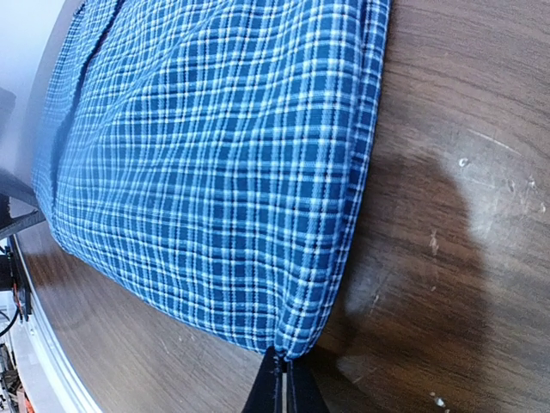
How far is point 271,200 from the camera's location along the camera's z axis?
9.2cm

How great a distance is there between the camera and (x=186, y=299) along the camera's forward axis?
110 mm

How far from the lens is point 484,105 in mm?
67

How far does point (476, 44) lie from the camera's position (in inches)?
2.64

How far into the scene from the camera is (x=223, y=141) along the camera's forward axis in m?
0.10

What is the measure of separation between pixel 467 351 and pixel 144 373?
16.8 centimetres

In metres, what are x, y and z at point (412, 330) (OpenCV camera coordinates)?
(0.040, 0.038, 0.076)

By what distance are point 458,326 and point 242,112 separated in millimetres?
101

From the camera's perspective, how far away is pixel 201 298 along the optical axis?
106 mm

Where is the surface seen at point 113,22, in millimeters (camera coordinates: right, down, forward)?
(-126, -138, 167)

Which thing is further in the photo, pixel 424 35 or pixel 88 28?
pixel 88 28

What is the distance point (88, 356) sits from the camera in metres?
0.19

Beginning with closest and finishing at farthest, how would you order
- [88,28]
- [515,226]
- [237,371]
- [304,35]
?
[515,226], [304,35], [237,371], [88,28]

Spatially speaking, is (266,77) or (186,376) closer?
(266,77)

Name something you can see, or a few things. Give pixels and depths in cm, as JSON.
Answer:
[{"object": "shirt", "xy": [214, 172], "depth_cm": 10.5}]

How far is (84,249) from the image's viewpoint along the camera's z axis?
14.9cm

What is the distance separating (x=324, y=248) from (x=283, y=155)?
31 millimetres
